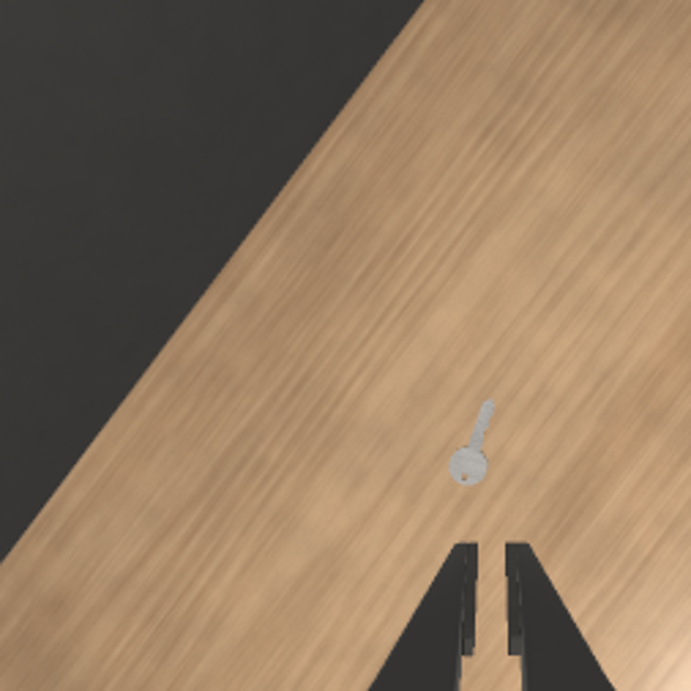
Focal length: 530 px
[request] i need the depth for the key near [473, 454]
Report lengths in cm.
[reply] 28.9 centimetres
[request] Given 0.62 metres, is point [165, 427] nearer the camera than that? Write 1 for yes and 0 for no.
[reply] 1
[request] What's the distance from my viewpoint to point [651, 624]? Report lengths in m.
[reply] 0.255 metres
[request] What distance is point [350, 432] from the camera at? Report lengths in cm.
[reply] 31.7 centimetres
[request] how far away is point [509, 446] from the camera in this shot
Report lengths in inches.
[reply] 11.3 inches
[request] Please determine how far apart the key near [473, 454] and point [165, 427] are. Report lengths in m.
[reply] 0.180 metres
